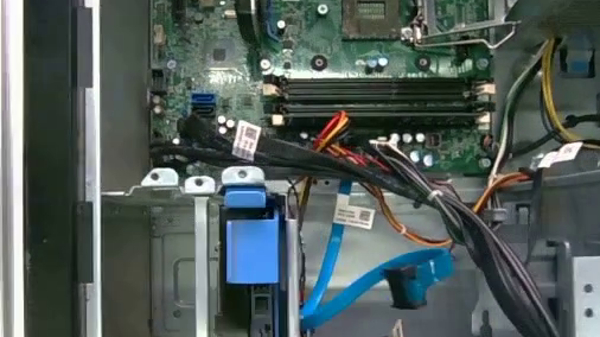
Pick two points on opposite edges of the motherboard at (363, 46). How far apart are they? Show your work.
Actual size ~ 24.4 cm
Edge pixels: (152, 43), (492, 48)
Size in pixels = sqrt((492 - 152)**2 + (48 - 43)**2) = 340 px
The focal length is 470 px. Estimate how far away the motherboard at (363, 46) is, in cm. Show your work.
Distance from the camera = focal length * actual size / size in pixels = 470 * 24.4 / 340 = 33.7 cm
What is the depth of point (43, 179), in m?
0.176
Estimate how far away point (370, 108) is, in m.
0.328
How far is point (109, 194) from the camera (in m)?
0.192
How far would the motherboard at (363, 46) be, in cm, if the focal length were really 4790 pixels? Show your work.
Distance from the camera = focal length * actual size / size in pixels = 4790 * 24.4 / 340 = 343.8 cm
